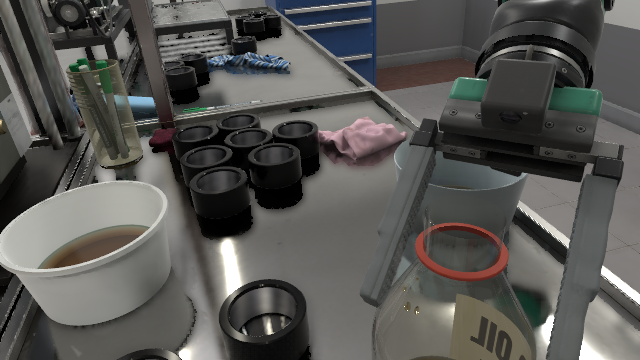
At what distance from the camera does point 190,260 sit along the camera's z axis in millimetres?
456

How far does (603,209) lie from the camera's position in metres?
0.221

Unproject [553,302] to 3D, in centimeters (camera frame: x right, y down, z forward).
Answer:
(19.7, 10.4, 37.7)

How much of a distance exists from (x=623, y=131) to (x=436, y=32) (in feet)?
5.758

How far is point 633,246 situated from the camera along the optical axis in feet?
5.174

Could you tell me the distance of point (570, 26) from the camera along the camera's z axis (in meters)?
0.266

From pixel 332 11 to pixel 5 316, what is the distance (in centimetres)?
285.6

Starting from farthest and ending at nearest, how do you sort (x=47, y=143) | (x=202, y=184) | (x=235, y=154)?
(x=47, y=143)
(x=235, y=154)
(x=202, y=184)

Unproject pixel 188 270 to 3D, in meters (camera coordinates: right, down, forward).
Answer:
(-0.130, 0.090, 0.443)

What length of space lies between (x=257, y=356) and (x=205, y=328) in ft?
0.243

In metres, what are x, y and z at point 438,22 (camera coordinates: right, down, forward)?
(0.972, -1.292, 3.661)

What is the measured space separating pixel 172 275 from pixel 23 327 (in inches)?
4.97

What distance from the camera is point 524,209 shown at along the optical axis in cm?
47.8

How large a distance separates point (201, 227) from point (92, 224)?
111 mm

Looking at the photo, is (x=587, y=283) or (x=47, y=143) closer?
(x=587, y=283)

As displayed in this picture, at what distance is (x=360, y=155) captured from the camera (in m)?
0.623

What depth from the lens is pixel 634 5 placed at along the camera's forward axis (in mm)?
2250

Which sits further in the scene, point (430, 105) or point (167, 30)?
point (430, 105)

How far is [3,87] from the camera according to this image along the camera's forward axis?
601mm

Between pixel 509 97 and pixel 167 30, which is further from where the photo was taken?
pixel 167 30

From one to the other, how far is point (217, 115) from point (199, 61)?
329mm

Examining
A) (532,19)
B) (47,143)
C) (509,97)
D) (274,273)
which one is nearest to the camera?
(509,97)

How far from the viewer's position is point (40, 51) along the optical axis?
0.662 meters
